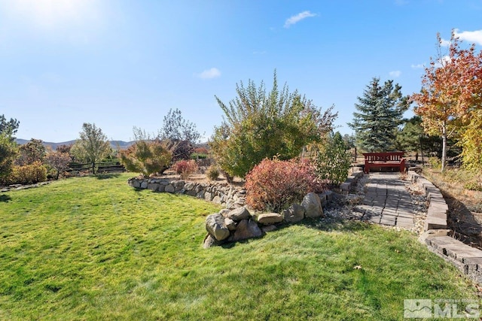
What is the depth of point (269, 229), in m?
4.760
